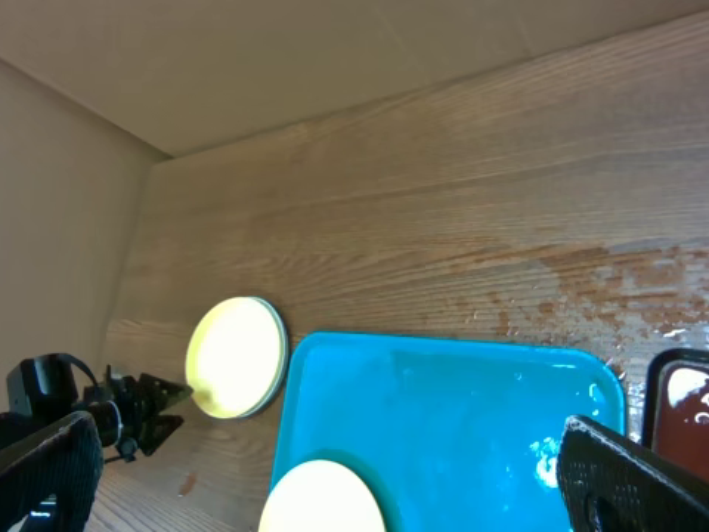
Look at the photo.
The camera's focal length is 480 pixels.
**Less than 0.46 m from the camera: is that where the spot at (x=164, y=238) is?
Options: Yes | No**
No

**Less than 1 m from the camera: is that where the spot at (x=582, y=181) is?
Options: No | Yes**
Yes

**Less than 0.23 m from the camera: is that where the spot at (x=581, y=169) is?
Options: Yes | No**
No

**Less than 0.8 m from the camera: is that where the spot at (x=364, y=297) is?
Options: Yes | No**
Yes

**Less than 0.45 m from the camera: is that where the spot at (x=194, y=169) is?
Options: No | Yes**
No

